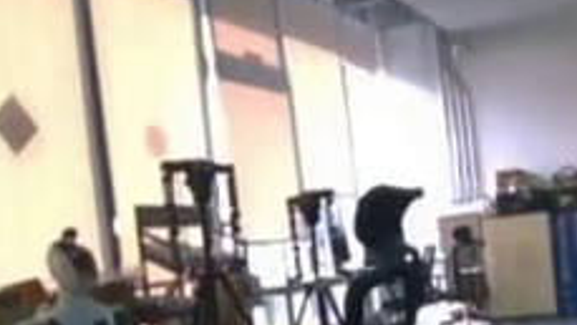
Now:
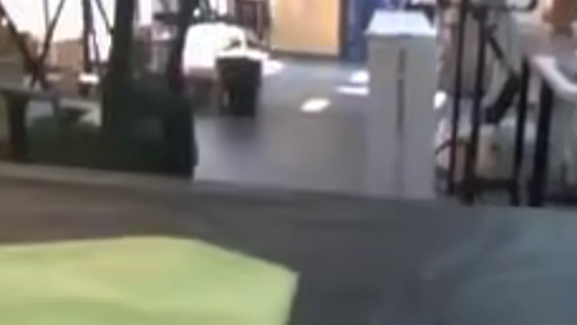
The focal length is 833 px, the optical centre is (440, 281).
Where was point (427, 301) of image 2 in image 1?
out of view
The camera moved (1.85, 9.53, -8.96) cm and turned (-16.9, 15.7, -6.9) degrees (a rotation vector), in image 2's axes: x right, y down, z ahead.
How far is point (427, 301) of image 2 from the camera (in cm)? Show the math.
Match in image 1: out of view, so can't triangulate
Estimated depth ~ 54.8 cm
